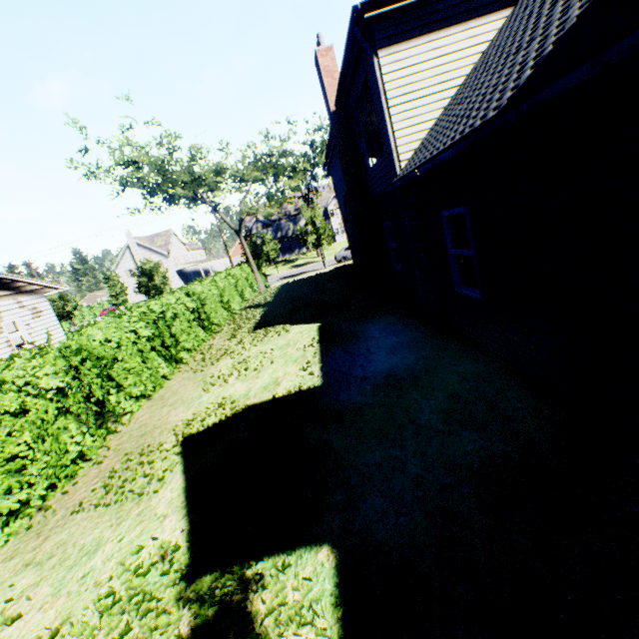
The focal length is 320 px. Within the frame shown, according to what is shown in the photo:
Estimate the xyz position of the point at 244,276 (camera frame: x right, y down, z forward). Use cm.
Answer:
(-554, -319, 2350)

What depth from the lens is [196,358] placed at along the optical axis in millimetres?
11422

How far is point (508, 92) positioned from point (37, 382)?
8647 millimetres

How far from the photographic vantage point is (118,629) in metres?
3.00

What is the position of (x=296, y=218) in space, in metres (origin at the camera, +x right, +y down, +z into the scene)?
(-4.46, -19.26, 60.72)

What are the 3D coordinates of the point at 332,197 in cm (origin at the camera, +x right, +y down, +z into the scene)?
(248, -2254, 5888)

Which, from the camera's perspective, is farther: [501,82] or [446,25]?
[446,25]

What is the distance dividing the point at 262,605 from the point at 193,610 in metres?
0.70

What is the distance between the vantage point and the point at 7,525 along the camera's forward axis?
191 inches

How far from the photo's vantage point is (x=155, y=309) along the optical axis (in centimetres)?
1125

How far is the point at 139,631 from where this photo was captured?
9.61ft

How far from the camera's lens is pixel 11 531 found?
4.64m

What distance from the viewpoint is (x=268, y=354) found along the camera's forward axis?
9516 mm

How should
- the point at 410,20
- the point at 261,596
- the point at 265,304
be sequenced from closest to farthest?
the point at 261,596 < the point at 410,20 < the point at 265,304

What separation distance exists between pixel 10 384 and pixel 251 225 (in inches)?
2260

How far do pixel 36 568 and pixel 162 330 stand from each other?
23.3 feet

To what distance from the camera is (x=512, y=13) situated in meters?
6.54

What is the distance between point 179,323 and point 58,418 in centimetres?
621

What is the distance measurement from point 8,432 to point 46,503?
133 cm

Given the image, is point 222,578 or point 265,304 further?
point 265,304

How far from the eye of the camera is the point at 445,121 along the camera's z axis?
19.9 feet

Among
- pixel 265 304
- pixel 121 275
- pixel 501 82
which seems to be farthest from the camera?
pixel 121 275

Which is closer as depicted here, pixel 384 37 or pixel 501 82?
pixel 501 82
